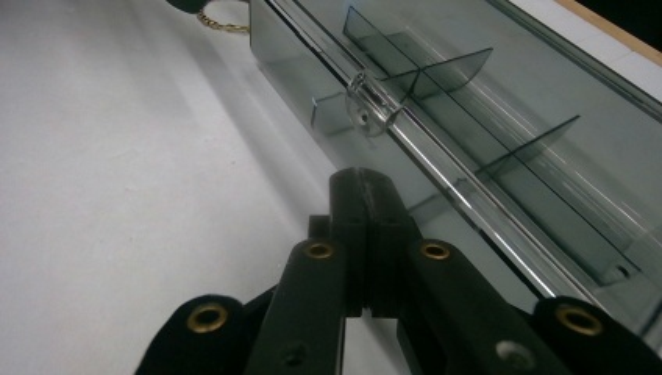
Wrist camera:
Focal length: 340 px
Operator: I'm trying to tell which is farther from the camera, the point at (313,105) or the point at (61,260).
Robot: The point at (313,105), by depth.
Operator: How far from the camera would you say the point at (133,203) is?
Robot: 12.7 cm, roughly.
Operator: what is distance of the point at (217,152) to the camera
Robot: Estimated at 14.8 cm.
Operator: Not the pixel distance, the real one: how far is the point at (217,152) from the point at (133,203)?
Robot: Looks like 3.9 cm.
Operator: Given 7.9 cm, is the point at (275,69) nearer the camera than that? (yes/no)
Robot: no
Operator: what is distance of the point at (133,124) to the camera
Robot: 14.9 cm from the camera.
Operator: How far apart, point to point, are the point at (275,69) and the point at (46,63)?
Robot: Around 10.9 cm.
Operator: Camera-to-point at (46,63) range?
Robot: The depth is 16.0 cm.
